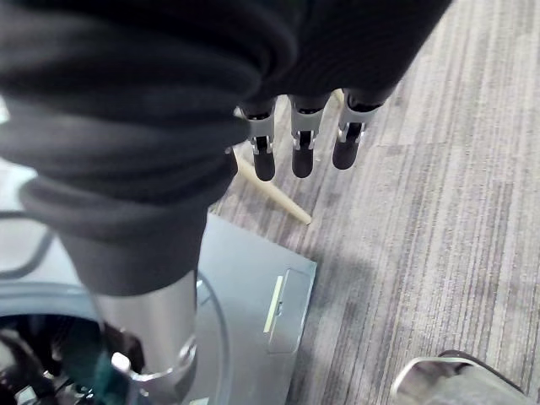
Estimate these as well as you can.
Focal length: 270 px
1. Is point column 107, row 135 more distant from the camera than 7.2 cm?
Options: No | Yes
No
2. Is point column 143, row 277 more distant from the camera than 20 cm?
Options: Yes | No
No
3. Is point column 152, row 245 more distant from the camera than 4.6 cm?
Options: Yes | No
Yes
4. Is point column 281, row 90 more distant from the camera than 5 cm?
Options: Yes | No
Yes
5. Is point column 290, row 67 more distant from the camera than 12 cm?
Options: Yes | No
No
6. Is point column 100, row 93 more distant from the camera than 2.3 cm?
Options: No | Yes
Yes
